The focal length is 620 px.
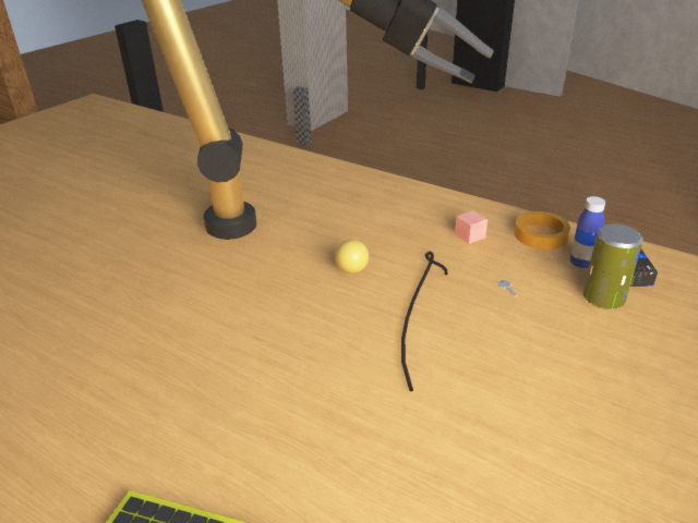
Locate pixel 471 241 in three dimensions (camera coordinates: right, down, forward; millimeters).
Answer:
(224, -37, 1123)

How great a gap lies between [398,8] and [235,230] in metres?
0.475

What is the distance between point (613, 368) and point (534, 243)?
31.5cm

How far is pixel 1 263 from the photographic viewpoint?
1.105 metres

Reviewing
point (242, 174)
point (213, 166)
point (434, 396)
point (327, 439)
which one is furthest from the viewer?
point (242, 174)

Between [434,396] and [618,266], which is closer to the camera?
[434,396]

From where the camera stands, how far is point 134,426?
790mm

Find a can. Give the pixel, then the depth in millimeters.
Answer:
(612,266), 910 millimeters

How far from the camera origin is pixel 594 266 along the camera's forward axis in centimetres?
93.4

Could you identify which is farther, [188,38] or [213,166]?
[213,166]

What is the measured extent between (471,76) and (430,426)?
626 millimetres

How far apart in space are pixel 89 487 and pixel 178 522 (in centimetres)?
13.0

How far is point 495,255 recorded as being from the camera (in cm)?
109.1

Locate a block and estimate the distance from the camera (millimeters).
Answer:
(470, 227), 1103 millimeters

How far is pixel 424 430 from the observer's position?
769mm

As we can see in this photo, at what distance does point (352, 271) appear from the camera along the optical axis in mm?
1036

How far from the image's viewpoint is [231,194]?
1125 mm

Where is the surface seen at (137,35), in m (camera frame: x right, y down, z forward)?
(-0.691, -0.744, 2.092)

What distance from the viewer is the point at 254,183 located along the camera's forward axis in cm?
134.1
